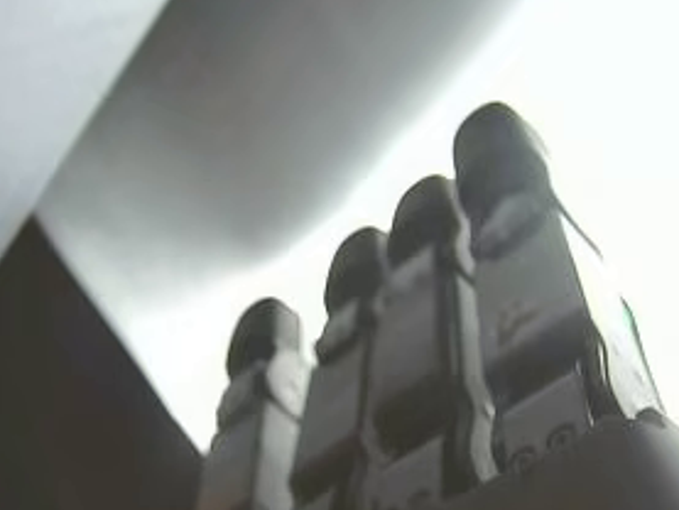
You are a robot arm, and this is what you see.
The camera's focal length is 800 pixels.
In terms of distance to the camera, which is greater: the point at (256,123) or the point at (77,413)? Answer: the point at (77,413)
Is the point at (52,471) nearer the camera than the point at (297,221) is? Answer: no
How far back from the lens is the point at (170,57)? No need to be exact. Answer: 47cm
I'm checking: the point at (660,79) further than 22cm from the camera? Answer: yes
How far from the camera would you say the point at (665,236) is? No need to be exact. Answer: 41cm
